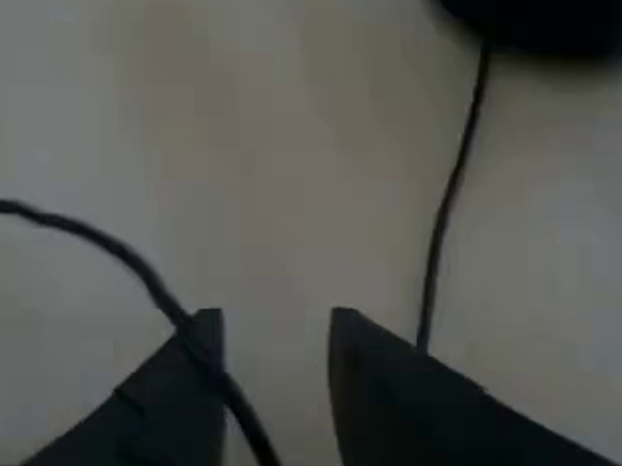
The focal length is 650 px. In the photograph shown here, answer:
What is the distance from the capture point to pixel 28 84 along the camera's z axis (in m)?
0.152

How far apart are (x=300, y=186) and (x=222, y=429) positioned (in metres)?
0.069

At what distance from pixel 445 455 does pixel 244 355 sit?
74mm

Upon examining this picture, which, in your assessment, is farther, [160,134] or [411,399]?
[160,134]

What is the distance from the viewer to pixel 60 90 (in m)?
0.152

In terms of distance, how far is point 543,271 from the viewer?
0.485 ft

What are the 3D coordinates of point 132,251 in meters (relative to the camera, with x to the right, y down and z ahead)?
(-0.039, 0.004, 0.140)

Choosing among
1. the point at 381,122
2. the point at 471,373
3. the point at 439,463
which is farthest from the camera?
the point at 381,122

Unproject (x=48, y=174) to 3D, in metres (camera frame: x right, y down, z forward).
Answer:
(-0.061, -0.014, 0.145)

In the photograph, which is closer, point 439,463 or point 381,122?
point 439,463

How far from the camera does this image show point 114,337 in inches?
5.26

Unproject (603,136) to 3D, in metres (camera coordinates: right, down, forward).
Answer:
(0.067, -0.023, 0.162)

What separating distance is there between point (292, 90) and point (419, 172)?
0.036 meters

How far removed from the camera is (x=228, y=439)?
0.128 meters

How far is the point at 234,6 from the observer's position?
0.544ft

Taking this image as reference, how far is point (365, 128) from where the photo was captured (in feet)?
0.517

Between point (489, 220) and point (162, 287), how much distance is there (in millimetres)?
74

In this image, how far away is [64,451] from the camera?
0.191 ft

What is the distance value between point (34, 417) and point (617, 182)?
13.7 cm

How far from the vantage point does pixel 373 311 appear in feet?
0.463

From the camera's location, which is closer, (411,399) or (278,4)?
(411,399)

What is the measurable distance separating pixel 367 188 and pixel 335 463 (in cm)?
6.0

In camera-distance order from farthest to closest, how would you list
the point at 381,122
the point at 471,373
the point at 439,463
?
the point at 381,122 > the point at 471,373 > the point at 439,463
